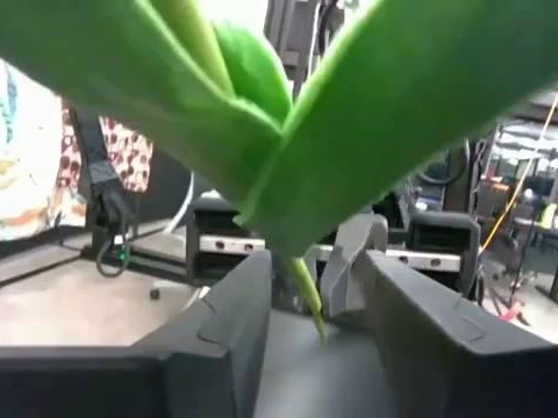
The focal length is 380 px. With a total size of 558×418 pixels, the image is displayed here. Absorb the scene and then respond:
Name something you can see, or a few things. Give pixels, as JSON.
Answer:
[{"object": "stem", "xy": [309, 298]}]

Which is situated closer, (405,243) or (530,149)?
(405,243)

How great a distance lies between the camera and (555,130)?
4272mm

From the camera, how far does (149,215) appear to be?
382.7 centimetres

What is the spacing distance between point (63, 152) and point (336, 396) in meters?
3.021

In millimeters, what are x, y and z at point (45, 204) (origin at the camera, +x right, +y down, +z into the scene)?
(-1676, -30, 2756)

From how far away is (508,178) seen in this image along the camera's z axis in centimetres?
414.0

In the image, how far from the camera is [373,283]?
0.315 feet

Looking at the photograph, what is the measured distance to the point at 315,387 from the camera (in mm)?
445

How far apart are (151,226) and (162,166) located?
2.012 ft

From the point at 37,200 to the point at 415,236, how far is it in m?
2.986

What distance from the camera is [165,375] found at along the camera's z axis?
0.118ft

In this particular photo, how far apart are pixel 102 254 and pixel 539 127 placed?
16.611ft

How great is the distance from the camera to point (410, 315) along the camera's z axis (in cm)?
7.4

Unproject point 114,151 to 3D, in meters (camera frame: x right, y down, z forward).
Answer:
(-1.455, -0.511, 3.384)

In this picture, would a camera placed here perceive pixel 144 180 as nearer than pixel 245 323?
No

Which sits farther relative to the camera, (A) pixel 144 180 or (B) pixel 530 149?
(B) pixel 530 149

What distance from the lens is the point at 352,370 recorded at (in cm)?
49.8
